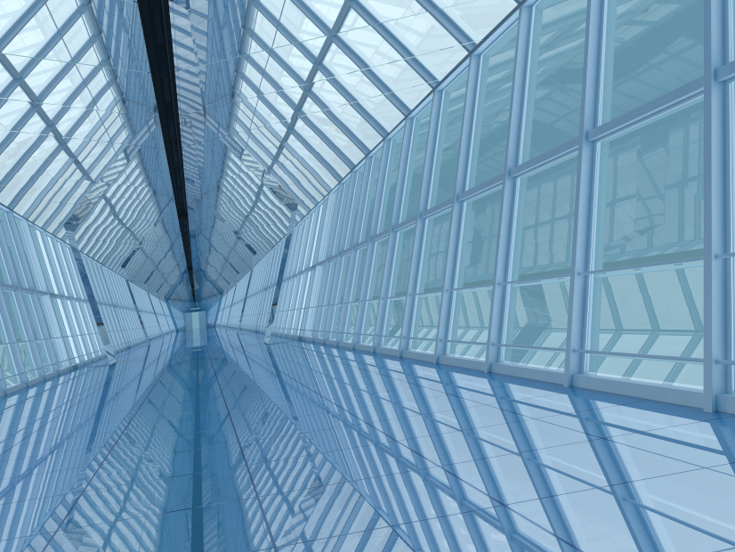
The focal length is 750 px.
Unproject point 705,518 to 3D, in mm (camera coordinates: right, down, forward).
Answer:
(1263, 863, 3232)

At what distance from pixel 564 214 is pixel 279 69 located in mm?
27627

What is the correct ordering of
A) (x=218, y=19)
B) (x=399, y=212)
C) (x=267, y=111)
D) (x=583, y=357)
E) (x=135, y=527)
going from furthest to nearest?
(x=399, y=212), (x=267, y=111), (x=583, y=357), (x=218, y=19), (x=135, y=527)

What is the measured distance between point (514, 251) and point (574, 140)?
24.0m

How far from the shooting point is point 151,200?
17448mm

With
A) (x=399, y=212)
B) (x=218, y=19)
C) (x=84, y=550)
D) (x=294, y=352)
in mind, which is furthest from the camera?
(x=294, y=352)

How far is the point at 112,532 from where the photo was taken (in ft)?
13.4

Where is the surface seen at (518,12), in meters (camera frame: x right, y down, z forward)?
(2.09, -3.51, 9.85)

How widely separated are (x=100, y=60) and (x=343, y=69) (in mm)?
3577

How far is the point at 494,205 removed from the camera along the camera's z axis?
31.5 metres

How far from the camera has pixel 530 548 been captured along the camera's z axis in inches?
123

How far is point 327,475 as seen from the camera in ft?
15.7

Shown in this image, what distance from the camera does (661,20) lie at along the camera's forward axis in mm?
43929

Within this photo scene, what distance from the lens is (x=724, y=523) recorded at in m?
3.16

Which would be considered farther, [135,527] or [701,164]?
[701,164]

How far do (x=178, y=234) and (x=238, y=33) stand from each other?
1746 cm

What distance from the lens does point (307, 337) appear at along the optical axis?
79.6ft

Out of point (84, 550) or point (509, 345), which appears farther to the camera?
point (509, 345)

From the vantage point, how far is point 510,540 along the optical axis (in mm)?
3248

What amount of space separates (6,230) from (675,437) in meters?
33.9

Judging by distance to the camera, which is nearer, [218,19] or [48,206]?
[218,19]

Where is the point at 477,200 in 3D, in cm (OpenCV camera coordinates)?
(444, -300, 3090)

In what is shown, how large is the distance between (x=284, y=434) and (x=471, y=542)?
340cm
